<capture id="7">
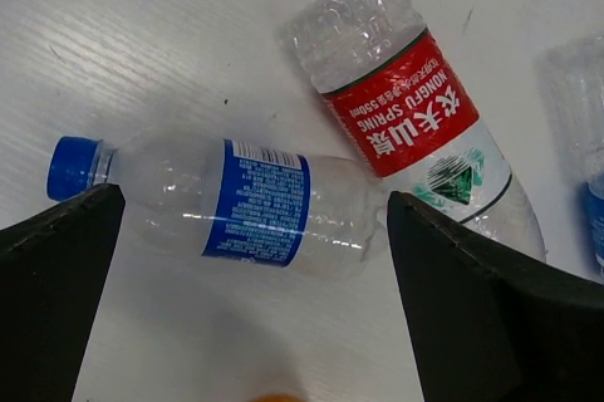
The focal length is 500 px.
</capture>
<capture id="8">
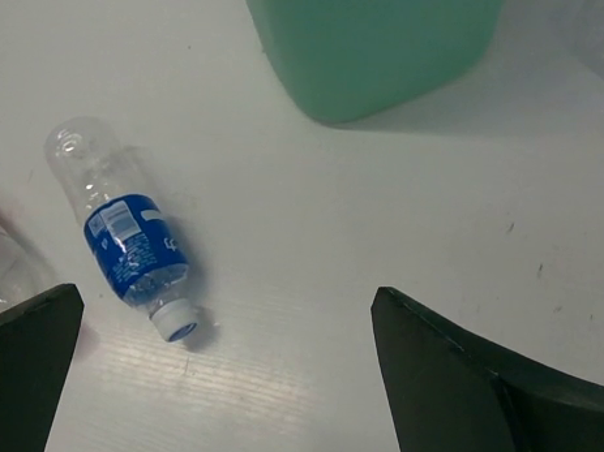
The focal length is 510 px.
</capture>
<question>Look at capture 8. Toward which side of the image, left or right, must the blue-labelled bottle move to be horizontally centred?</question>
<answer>right</answer>
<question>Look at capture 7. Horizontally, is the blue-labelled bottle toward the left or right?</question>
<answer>left</answer>
